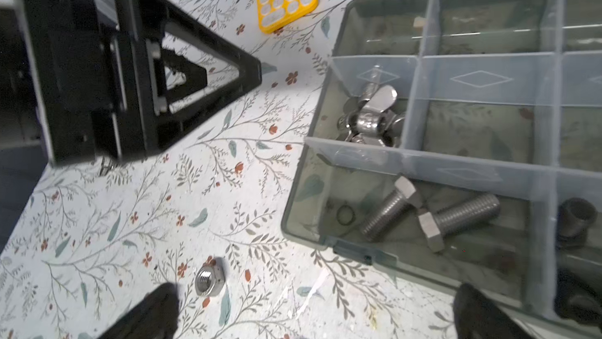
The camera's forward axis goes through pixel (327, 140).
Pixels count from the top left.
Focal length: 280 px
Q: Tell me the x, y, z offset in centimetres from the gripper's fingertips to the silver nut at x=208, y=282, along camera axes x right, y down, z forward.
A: (-9.9, 7.4, 16.3)
